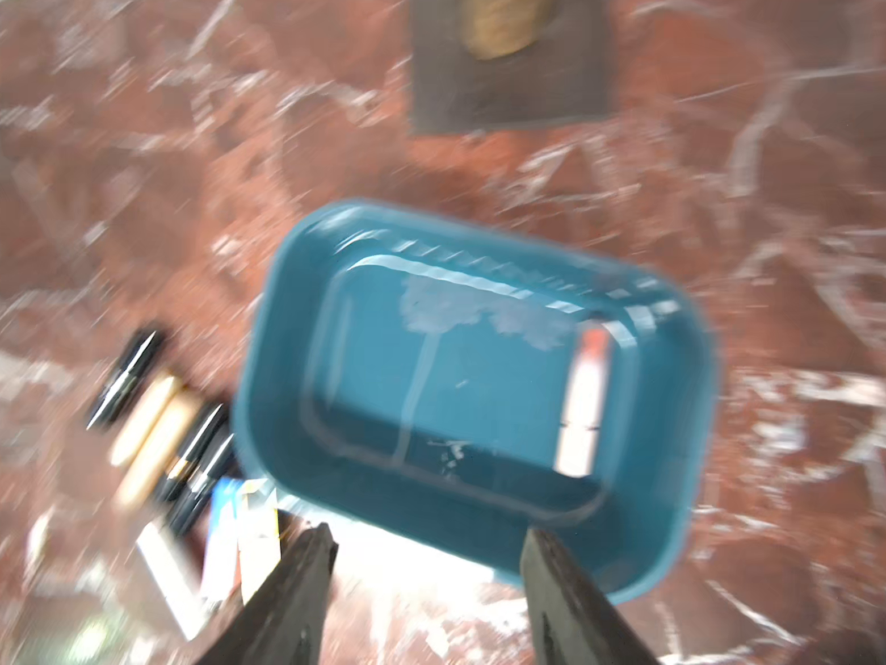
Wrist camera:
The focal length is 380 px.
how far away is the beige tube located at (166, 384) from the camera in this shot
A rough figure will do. 11in.
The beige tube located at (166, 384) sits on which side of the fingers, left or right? Left.
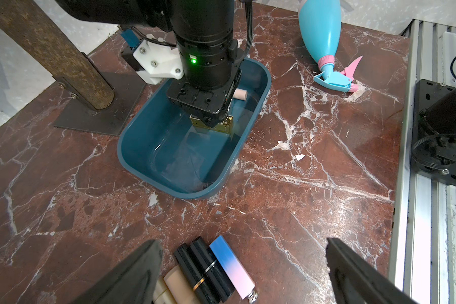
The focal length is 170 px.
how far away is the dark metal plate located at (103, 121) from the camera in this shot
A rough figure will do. 13in.
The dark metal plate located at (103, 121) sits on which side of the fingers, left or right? Left.
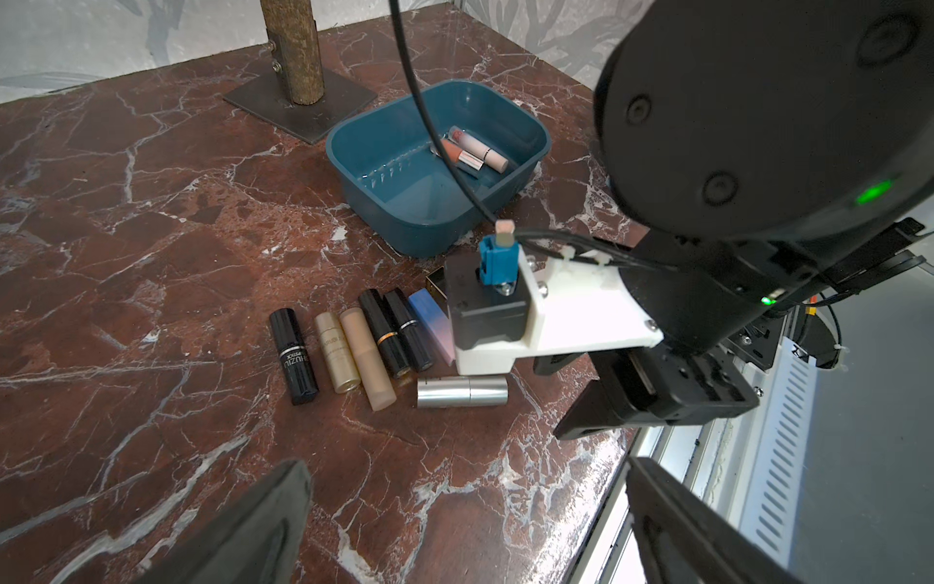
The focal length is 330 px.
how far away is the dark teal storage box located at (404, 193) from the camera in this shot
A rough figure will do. 15in.
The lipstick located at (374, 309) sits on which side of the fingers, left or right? Left.
